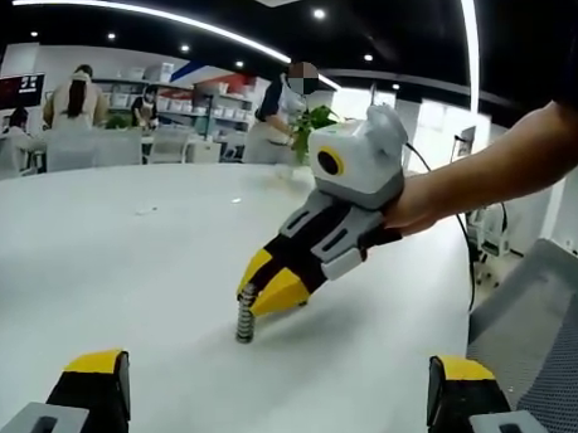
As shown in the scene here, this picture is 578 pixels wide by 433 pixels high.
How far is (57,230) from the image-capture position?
1.060 feet

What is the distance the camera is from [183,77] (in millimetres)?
4464

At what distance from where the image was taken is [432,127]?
14.860 feet

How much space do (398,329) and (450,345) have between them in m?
0.07

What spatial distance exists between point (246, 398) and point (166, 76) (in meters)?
5.52

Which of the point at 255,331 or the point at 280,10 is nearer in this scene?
the point at 255,331

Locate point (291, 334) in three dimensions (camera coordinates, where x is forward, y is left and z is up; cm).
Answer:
(24.2, -0.3, -11.4)

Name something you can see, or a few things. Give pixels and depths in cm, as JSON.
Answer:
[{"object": "spring", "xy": [246, 314], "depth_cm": 21.4}]

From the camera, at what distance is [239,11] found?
3.24 m

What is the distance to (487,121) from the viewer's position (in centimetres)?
381.7

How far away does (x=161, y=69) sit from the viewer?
4.16m

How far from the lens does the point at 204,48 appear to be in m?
4.39

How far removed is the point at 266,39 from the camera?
13.618 feet

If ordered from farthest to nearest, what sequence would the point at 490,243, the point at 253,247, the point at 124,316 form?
the point at 490,243 > the point at 253,247 > the point at 124,316

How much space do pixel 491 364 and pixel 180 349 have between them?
13.94 inches

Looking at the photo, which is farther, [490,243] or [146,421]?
[490,243]

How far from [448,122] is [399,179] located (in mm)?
5393

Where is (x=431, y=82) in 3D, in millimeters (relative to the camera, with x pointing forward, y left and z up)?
(4012, -2641, 2548)
